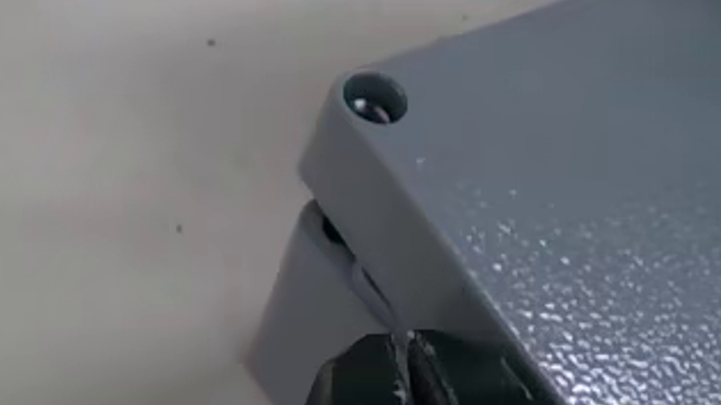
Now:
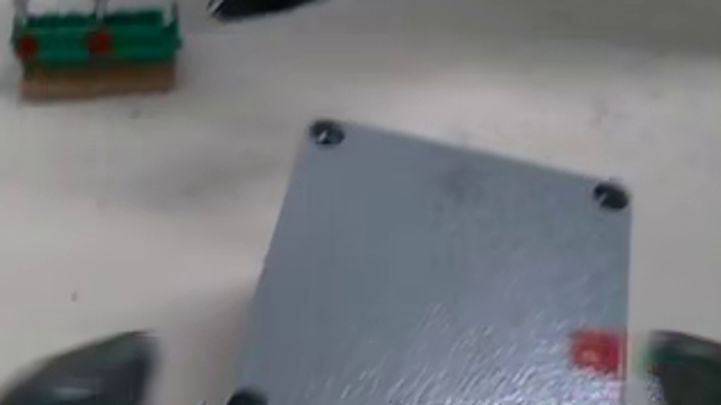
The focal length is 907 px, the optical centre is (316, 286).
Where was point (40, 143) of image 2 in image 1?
out of view
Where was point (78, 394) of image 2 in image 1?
on the gripper
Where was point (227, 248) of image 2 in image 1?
[388, 22]
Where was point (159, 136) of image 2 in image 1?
out of view
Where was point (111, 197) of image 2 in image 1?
out of view
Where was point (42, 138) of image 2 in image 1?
out of view
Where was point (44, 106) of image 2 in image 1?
out of view
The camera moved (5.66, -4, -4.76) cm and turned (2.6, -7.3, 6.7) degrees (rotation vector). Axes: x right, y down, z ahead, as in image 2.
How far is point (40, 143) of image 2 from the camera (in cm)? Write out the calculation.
Same point in image 1: out of view, so can't triangulate
Estimated depth ≈ 25.1 cm
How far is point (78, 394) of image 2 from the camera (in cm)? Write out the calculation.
Same point in image 1: it moves with the camera, so can't triangulate
Estimated depth ≈ 8.5 cm
